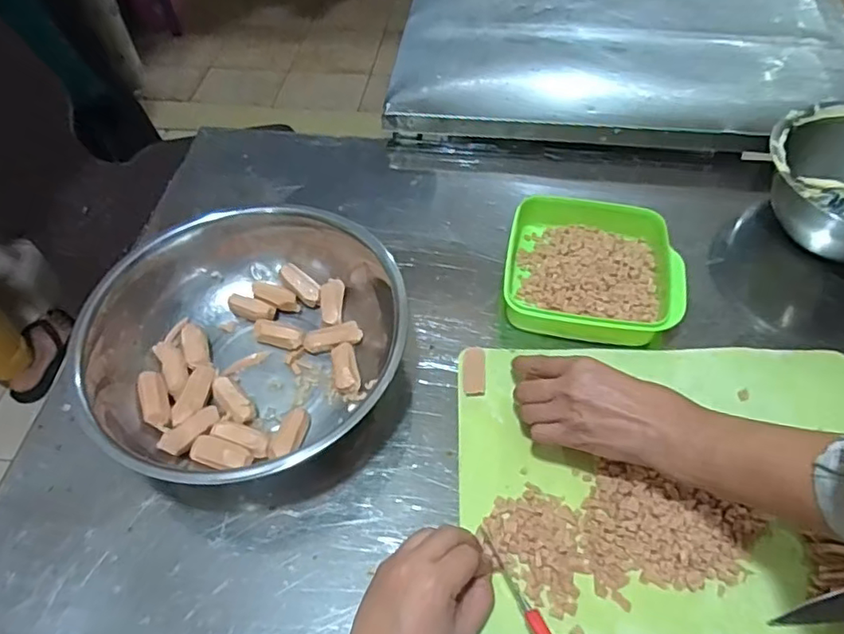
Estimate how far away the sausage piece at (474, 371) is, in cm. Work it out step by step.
Opposite edges: (473, 347), (473, 396)
Real size ≈ 4.3 cm
Apparent size = 396 - 347 = 49 px
Focal length ≈ 580 px
Depth = focal length × real size / apparent size = 580 × 4.3 / 49 = 50.9 cm
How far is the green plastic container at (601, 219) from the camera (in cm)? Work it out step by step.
Opposite edges: (503, 271), (686, 270)
Real size ≈ 17.6 cm
Apparent size = √((686 - 503)² + (271 - 270)²) = 183 px
Depth = focal length × real size / apparent size = 580 × 17.6 / 183 = 55.8 cm
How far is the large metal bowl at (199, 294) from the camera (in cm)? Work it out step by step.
Opposite edges: (71, 342), (407, 340)
Real size ≈ 28.6 cm
Apparent size = √((407 - 71)² + (342 - 340)²) = 336 px
Depth = focal length × real size / apparent size = 580 × 28.6 / 336 = 49.4 cm
